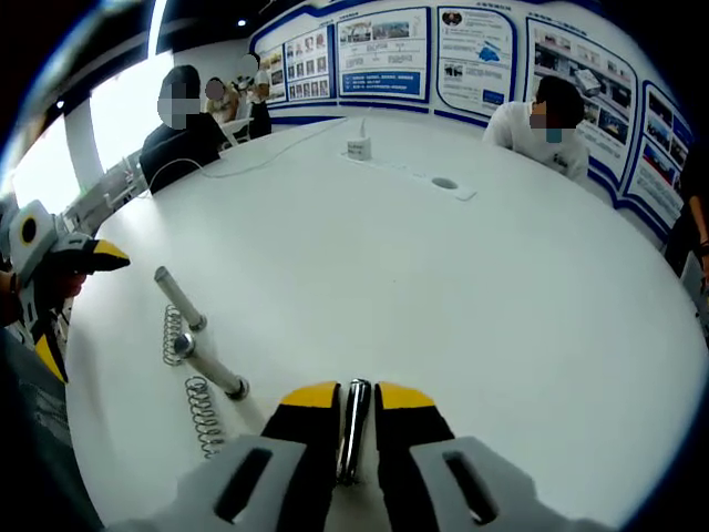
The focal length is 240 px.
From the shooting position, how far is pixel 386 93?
1840mm

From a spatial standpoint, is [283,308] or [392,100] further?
[392,100]

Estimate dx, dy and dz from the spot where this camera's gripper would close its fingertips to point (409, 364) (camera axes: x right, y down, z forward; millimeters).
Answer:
(27, -7, 6)

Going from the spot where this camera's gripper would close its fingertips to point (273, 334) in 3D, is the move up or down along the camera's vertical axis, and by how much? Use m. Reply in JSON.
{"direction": "up", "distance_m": 0.021}

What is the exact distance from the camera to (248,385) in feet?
0.395

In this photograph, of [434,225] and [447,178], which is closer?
[434,225]

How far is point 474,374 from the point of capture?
0.405ft

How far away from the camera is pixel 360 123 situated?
742mm

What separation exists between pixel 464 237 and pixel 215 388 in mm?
253

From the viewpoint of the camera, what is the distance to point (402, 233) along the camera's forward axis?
226mm

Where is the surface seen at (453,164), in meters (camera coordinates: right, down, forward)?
(0.188, -0.216, 0.400)

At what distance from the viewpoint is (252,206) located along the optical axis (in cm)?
27.9

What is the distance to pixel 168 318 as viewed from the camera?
15.2 centimetres

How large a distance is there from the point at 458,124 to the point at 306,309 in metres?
2.165

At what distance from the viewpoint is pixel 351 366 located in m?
0.132

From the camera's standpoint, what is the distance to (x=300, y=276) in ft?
0.610

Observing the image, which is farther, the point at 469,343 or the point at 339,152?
the point at 339,152

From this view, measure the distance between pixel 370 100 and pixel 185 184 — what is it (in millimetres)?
2373

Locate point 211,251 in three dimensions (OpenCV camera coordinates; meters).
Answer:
(-0.158, -0.025, 0.214)

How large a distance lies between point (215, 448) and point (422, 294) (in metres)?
0.178

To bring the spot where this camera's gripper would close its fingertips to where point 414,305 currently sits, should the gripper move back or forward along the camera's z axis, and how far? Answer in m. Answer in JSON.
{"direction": "forward", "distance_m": 0.038}

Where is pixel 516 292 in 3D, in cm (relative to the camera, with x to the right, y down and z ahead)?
(13.7, 1.6, 16.9)

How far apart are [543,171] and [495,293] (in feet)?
2.068

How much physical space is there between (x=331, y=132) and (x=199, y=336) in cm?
67.1

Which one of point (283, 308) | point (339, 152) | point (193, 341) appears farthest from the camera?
point (339, 152)

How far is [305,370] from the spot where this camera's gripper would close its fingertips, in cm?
3.7

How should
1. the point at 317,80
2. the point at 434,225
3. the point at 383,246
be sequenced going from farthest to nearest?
the point at 317,80 → the point at 434,225 → the point at 383,246
